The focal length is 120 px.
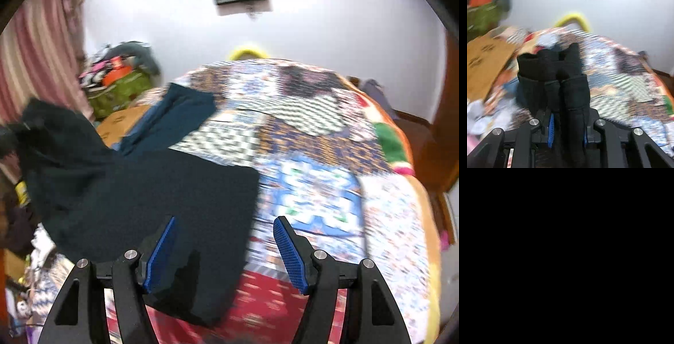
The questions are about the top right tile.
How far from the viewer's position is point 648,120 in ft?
1.33

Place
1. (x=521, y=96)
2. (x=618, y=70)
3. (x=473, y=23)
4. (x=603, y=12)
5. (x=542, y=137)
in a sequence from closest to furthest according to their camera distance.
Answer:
(x=542, y=137), (x=521, y=96), (x=618, y=70), (x=473, y=23), (x=603, y=12)

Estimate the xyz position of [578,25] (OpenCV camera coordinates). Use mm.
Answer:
(101, -718, 1394)

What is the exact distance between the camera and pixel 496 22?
4.015ft

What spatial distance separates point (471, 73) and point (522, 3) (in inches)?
48.08

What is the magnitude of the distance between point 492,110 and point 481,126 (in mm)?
90

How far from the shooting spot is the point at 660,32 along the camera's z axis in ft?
4.54

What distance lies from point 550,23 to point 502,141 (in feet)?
5.17

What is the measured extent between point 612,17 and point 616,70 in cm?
101.0

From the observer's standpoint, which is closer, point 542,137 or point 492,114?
point 542,137

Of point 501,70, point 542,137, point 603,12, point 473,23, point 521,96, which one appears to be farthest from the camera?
point 603,12

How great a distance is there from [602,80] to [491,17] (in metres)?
1.40

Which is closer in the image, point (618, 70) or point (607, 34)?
point (618, 70)

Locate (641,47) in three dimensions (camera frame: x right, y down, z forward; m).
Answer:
(1.082, -0.523, 1.594)

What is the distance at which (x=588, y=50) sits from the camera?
0.72 meters

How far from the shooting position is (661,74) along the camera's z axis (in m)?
1.92

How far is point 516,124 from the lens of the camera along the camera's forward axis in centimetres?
33.6

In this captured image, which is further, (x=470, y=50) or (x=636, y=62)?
(x=636, y=62)

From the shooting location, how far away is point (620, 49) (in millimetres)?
799

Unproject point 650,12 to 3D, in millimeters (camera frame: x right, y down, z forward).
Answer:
(1096, -919, 1194)

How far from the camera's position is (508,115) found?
341mm

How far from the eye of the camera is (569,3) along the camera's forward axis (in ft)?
4.02

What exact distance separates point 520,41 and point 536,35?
0.443ft
